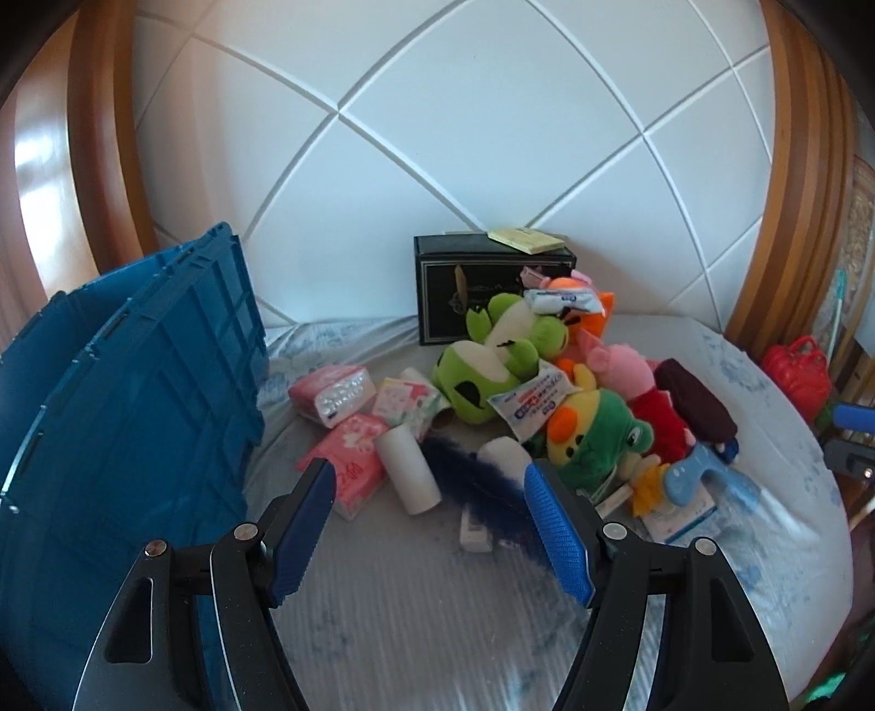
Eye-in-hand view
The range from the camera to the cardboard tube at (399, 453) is thirty-seven centimetres.
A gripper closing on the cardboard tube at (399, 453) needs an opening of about five centimetres.
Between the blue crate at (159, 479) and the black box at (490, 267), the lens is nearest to the blue crate.
